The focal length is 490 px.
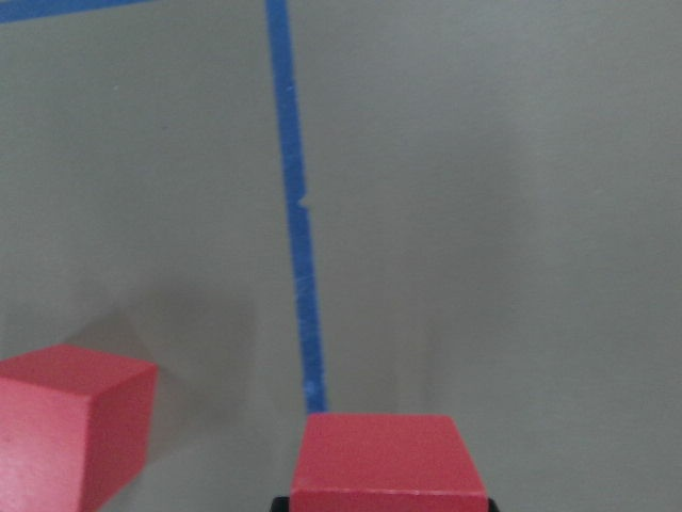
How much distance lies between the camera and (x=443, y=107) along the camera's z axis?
20.2 centimetres

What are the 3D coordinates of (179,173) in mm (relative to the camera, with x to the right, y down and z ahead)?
(-70, -35, 213)

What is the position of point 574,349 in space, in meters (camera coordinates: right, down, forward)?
(0.095, 0.039, 0.199)

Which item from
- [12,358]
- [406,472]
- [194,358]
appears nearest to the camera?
[406,472]

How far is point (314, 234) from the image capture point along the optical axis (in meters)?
0.21

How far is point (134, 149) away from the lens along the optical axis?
0.21 meters

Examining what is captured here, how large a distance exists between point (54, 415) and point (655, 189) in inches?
9.29

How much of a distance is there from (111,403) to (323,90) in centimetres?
14.7

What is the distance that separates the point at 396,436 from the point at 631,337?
0.11 meters

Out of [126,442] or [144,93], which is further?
[144,93]

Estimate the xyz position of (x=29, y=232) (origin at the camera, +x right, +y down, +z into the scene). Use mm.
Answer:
(-140, -10, 220)

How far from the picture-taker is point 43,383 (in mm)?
166

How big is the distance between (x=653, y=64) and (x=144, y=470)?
0.27 m

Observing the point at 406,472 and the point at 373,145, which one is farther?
the point at 373,145

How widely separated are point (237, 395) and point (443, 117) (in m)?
0.15

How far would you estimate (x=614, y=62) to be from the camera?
196 millimetres

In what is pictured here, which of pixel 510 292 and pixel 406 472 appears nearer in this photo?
pixel 406 472

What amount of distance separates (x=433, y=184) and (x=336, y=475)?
121mm

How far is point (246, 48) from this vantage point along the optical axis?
0.21m

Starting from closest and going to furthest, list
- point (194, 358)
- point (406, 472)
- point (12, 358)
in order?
point (406, 472), point (12, 358), point (194, 358)

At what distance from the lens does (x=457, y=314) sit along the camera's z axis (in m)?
0.20

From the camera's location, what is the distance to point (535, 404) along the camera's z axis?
20.1 cm

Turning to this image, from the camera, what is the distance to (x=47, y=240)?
219 mm
